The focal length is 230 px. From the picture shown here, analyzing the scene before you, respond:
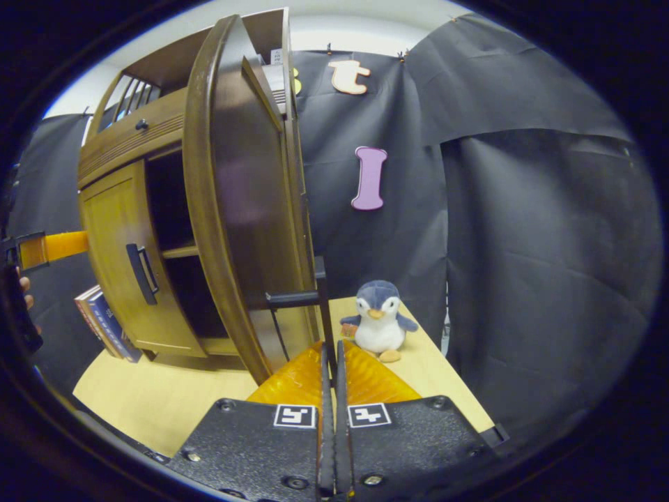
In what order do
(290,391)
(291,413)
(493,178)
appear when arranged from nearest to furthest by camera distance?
1. (291,413)
2. (290,391)
3. (493,178)

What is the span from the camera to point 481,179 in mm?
607

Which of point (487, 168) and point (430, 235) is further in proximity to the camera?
point (430, 235)

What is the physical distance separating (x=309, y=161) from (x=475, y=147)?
637 millimetres

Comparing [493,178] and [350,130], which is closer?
[493,178]

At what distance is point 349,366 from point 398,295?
315 mm

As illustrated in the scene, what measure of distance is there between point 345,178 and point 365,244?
32.8 cm

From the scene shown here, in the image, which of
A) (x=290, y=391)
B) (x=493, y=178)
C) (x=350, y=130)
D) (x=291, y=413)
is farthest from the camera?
(x=350, y=130)

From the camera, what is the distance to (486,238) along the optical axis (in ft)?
2.080

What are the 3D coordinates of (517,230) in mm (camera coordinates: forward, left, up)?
(513, -556, 75)

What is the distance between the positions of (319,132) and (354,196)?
1.123ft

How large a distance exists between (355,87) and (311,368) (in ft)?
3.690

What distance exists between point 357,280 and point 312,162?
0.613 meters

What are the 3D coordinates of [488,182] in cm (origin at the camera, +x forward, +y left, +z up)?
(58.1, -50.6, 25.9)

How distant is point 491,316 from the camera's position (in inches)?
24.15

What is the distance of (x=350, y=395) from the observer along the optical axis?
7.4 centimetres

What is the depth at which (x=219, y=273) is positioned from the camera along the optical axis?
0.085 metres

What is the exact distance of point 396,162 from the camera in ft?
2.974

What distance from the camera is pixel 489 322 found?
62.2 centimetres

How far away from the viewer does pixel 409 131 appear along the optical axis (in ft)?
2.868

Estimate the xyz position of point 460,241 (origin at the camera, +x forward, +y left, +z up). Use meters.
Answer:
(0.815, -0.517, 0.046)

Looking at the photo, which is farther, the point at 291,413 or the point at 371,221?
the point at 371,221

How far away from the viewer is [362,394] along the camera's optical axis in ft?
0.244
